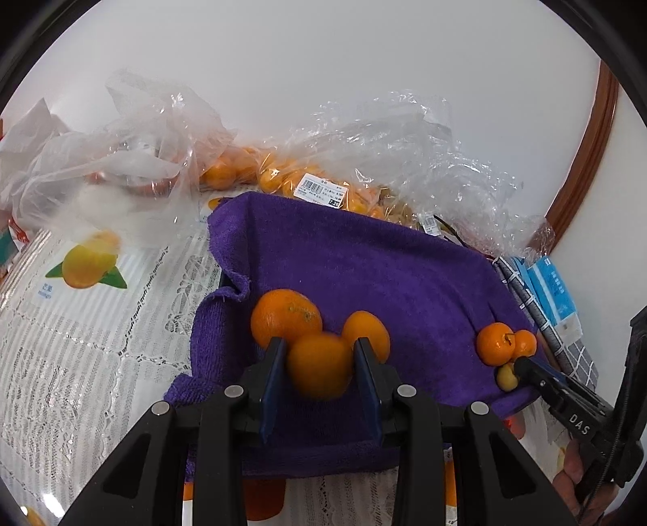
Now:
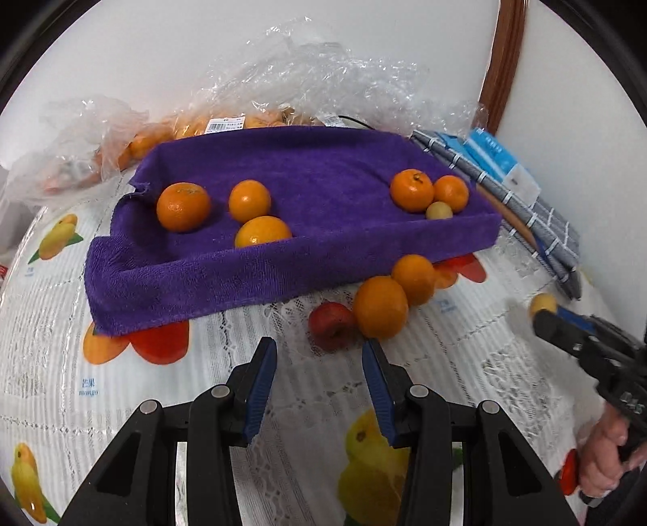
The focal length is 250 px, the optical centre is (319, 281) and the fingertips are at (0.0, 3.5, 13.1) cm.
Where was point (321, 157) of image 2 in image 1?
[416, 271]
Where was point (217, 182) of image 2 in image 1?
[315, 279]
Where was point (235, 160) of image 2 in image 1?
[333, 249]
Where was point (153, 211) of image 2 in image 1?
[246, 318]
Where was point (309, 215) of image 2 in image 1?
[410, 359]
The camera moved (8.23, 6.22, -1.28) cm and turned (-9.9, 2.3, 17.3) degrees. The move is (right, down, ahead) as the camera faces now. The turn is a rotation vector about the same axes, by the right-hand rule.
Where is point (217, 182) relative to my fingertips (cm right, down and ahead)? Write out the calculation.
In image 1: (315, 279)
Lens distortion: too large to triangulate
Depth ≈ 21.6 cm
Right of the camera ≈ -9.9 cm
Down from the camera ≈ -9.6 cm
From the fingertips = (right, down, depth) - fingertips = (-9.9, -9.6, 21.6) - (0.0, 3.5, 13.1) = (-9.9, -13.1, 8.5) cm
Would the fingertips close on that exact spot? no
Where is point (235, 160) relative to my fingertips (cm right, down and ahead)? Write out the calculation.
In image 1: (333, 249)
Lens distortion: too large to triangulate
Depth ≈ 24.4 cm
Right of the camera ≈ -9.3 cm
Down from the camera ≈ -13.4 cm
From the fingertips = (right, down, depth) - fingertips = (-9.3, -13.4, 24.4) - (0.0, 3.5, 13.1) = (-9.3, -16.9, 11.3) cm
Would the fingertips close on that exact spot? no
